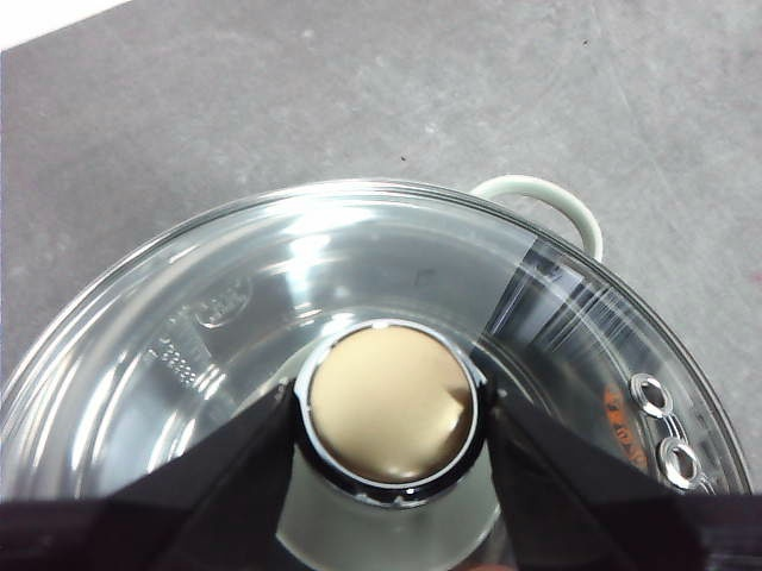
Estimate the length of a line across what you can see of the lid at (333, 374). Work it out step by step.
Actual size ≈ 23.7 cm
Edge pixels: (13, 374), (700, 374)
Size in the image = 700 − 13 = 687 px
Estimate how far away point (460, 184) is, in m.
0.415
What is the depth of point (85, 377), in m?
0.193
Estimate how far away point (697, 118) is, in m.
0.469
